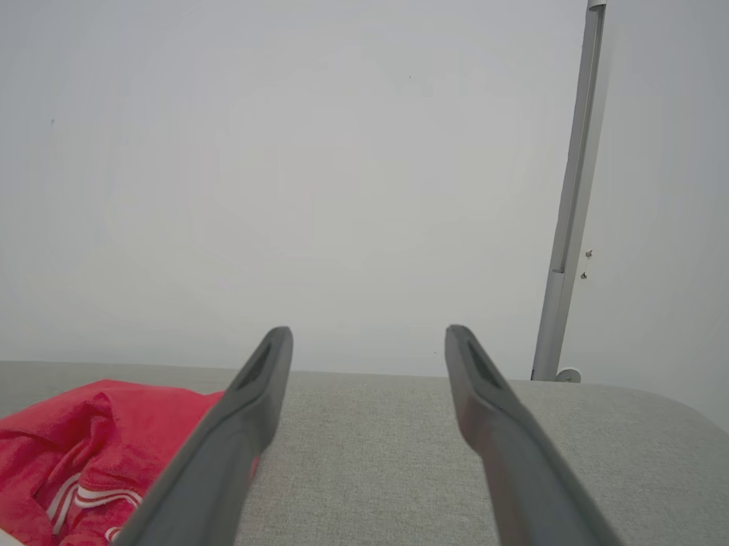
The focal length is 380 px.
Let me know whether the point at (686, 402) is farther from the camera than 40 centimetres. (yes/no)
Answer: yes
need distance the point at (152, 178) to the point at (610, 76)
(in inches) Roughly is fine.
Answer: About 27 inches.
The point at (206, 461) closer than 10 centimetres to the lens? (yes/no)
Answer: yes
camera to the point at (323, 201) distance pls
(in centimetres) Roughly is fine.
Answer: Its depth is about 58 centimetres.
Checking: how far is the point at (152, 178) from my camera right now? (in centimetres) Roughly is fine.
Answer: It's 57 centimetres away.
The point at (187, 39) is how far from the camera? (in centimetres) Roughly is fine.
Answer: Close to 52 centimetres.
